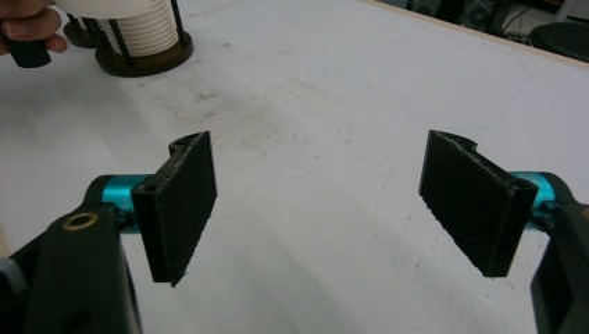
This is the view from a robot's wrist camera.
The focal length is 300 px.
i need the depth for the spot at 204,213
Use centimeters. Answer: Approx. 10 centimeters
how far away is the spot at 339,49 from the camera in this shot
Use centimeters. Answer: Approx. 36 centimeters
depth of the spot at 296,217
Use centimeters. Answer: Approx. 20 centimeters
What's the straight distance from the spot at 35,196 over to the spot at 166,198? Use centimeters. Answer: Approx. 20 centimeters
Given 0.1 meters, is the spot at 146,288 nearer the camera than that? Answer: No
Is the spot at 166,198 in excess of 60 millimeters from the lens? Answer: Yes
